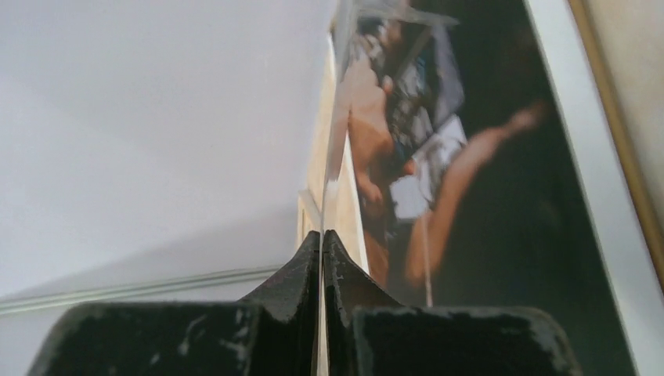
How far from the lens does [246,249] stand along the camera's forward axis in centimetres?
96.1

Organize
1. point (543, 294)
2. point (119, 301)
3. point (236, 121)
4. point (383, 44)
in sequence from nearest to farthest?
point (543, 294) < point (383, 44) < point (236, 121) < point (119, 301)

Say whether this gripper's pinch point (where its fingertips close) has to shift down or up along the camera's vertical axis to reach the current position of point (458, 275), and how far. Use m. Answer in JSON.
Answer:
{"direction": "down", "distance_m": 0.034}

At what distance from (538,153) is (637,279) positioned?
6.0 cm

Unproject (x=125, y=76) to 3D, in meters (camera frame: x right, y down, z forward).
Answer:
(-0.300, -0.166, 0.487)

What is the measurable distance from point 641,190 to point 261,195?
28.20 inches

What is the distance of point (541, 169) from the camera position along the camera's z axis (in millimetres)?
150

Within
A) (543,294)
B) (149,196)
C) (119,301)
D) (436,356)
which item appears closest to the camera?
(436,356)

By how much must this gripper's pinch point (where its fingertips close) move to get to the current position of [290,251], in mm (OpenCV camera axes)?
(-121, 163, 875)

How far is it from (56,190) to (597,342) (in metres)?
0.799

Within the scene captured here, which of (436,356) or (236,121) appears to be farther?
(236,121)

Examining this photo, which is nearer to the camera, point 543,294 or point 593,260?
point 593,260

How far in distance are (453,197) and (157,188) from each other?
63.9cm

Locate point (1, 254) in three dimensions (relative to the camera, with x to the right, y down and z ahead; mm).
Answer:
(-729, 142, 737)

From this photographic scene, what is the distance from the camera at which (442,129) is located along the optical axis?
0.724 ft

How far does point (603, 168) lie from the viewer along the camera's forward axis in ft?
0.410

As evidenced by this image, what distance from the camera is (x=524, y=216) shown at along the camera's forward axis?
0.530 ft

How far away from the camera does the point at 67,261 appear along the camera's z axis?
81.3 cm

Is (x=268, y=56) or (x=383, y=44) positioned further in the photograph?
(x=268, y=56)

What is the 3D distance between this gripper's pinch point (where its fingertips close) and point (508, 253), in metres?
0.099

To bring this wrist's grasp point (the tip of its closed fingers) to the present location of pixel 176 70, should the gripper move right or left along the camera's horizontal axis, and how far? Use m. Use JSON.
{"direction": "left", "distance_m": 0.226}

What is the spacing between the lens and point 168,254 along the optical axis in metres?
0.895

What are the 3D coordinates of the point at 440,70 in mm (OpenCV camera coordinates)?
(69, -77, 217)

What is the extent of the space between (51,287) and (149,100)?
0.707 meters

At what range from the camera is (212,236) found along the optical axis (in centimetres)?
87.0

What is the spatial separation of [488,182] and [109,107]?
561 millimetres

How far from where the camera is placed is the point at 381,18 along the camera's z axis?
0.293 m
